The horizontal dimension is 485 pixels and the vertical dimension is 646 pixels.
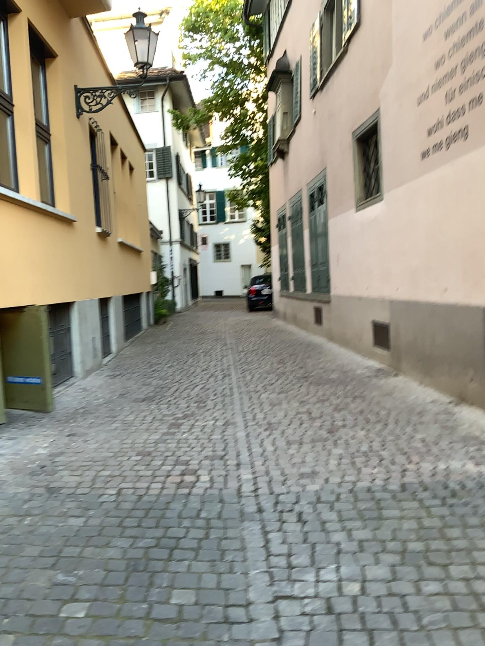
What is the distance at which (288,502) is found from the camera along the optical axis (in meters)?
3.13

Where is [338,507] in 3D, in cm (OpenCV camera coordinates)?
(54, 107, 304)

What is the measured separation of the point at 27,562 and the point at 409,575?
1695 mm

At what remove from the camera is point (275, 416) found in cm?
481

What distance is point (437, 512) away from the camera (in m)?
2.87

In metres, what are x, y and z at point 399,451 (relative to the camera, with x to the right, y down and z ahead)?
(1.10, 0.95, 3.79)

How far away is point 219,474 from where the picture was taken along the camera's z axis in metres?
3.58

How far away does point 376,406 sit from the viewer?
4875 mm

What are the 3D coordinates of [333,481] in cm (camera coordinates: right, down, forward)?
(58, 104, 340)

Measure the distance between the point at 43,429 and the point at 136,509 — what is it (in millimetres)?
1870

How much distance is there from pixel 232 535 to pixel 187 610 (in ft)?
2.11

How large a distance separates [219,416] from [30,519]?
222 centimetres

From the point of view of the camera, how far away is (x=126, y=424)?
15.5 ft

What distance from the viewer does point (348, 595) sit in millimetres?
2201

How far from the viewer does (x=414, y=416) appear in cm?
453

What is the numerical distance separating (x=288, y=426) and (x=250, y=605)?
7.83 ft

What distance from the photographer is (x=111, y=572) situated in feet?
7.82
